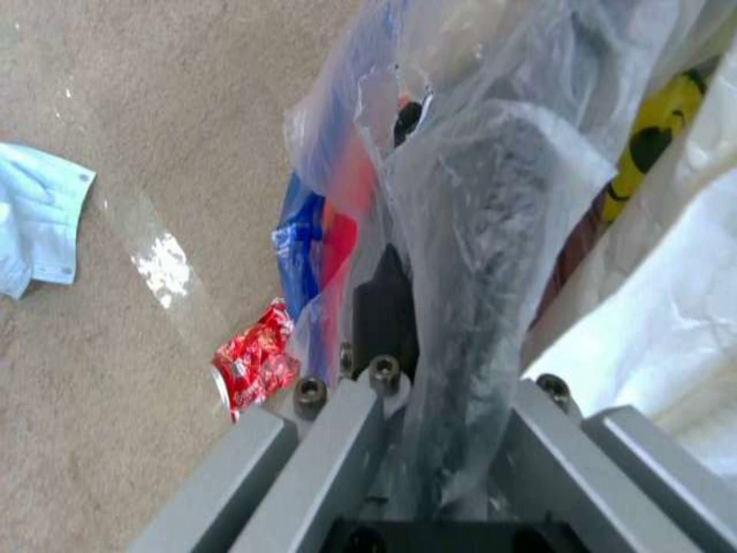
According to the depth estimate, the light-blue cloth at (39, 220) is 34.1 cm from the camera.
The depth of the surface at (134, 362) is 37.1 cm.
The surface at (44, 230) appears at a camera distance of 34.3 cm.
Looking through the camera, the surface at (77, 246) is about 36.1 cm away.
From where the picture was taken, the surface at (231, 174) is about 40.0 cm away.
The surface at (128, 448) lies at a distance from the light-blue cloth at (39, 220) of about 18.2 cm.
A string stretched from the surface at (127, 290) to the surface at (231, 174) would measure 13.5 cm.
